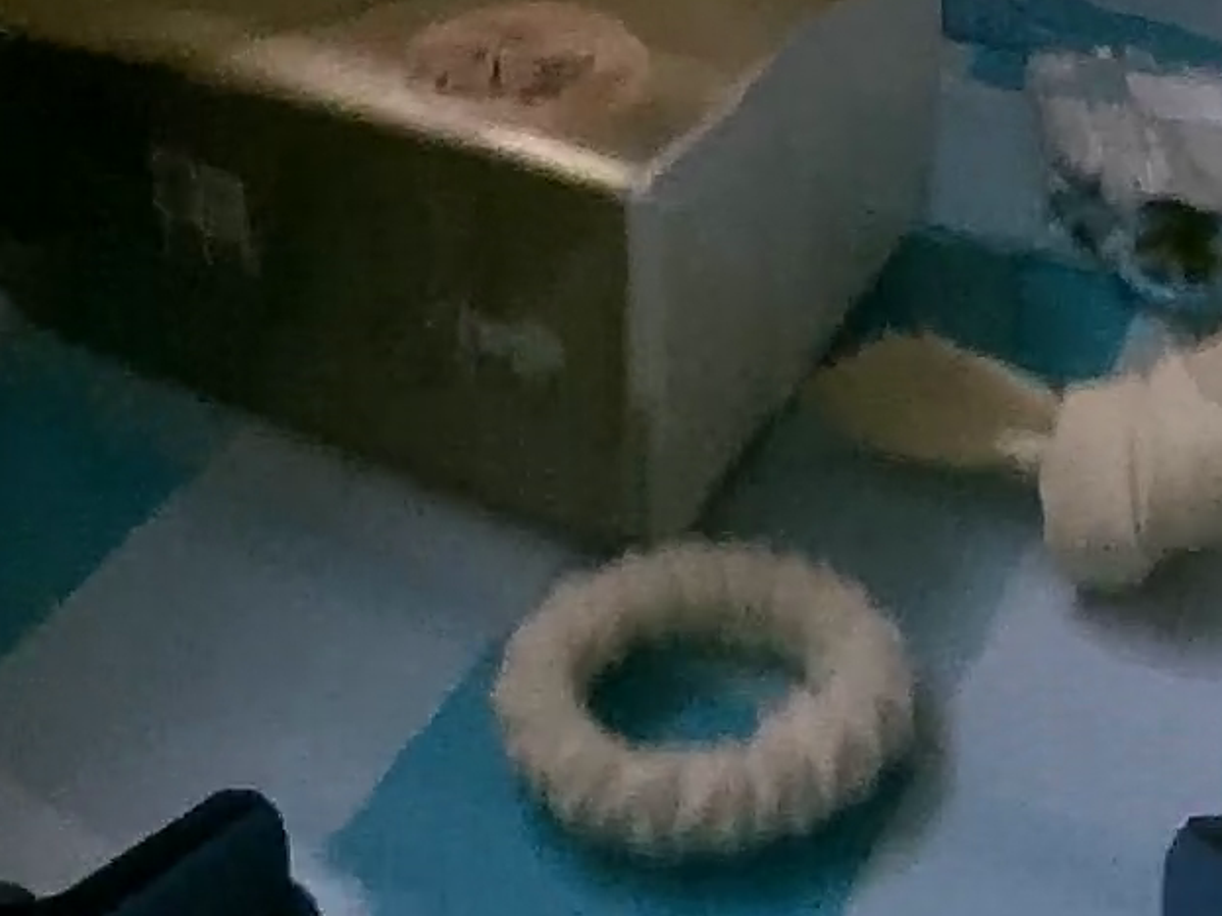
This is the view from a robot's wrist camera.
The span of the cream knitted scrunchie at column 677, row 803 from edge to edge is 4.7 centimeters.
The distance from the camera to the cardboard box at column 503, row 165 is 15.9 centimeters.
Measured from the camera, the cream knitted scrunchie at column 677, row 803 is 15.5 centimeters away.
